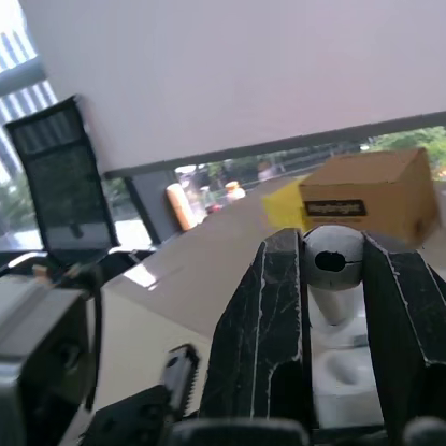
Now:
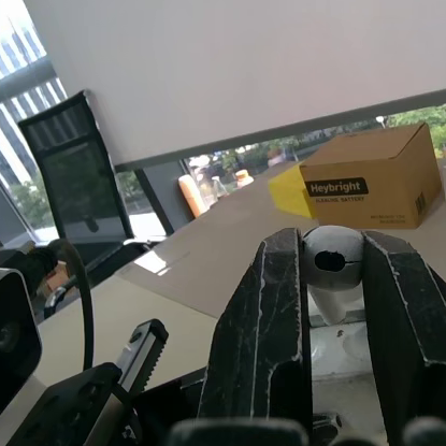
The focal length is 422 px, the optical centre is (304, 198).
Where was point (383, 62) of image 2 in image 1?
[379, 83]
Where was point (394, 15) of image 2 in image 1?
[392, 38]
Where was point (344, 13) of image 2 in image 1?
[343, 33]
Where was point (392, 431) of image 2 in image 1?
on the gripper
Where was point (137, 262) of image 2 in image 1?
[126, 275]
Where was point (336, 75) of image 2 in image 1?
[332, 93]
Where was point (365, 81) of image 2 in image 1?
[361, 100]
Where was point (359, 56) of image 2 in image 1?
[356, 75]
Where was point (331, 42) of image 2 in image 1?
[329, 60]
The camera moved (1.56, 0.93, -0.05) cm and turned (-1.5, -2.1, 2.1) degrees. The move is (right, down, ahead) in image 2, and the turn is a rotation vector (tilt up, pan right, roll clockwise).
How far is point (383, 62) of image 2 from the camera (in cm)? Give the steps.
Match in image 1: (379, 83)
Lens distortion: small
Without the rotation = (379, 83) rotated by (1.5, 2.1, -2.1) degrees = (391, 67)
Shift in x = 391 − 383 = 8 px, too small to triangulate
Estimated depth ≈ 79.4 cm
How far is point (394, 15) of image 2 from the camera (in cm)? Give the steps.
Match in image 1: (392, 38)
Lens distortion: small
Without the rotation = (392, 38) rotated by (1.5, 2.1, -2.1) degrees = (403, 20)
Shift in x = 403 − 394 = 9 px, too small to triangulate
Estimated depth ≈ 74.0 cm
